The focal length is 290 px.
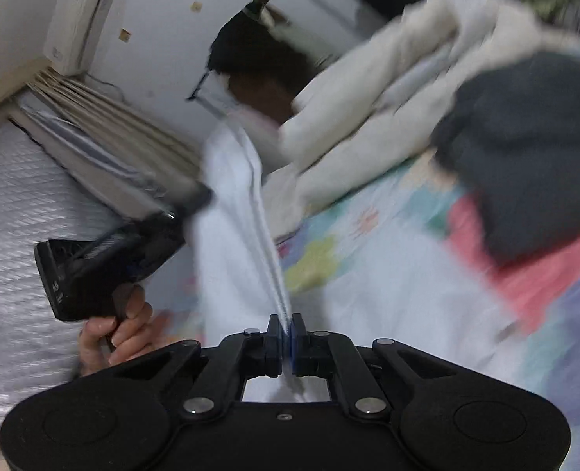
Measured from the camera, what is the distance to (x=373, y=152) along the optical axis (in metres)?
0.399

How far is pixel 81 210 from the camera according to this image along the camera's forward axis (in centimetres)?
126.5

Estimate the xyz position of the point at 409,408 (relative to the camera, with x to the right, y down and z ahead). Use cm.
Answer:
(2.6, 3.7, 5.1)

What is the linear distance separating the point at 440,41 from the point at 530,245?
28.6 cm

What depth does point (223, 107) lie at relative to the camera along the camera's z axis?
3.937 feet

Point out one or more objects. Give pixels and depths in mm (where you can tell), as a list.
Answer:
- dark grey garment (532,148)
- colourful patterned bedsheet (365,220): 390 mm
- air conditioner (78,27)

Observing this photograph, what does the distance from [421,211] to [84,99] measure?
1907 mm

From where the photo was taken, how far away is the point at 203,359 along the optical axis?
8.4 cm

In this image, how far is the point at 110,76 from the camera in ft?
4.571

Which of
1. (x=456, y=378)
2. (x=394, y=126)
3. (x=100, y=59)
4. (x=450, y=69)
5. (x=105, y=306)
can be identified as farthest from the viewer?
(x=100, y=59)

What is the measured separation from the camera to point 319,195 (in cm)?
49.1

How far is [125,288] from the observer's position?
215mm

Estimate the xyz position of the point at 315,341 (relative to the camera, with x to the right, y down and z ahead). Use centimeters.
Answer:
(0.9, 3.8, 10.0)

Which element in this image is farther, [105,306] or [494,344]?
[105,306]

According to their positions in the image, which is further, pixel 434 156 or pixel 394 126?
pixel 394 126

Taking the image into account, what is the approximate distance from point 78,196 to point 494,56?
5.754 feet

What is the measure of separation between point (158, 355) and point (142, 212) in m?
1.675

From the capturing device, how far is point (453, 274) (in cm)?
20.8
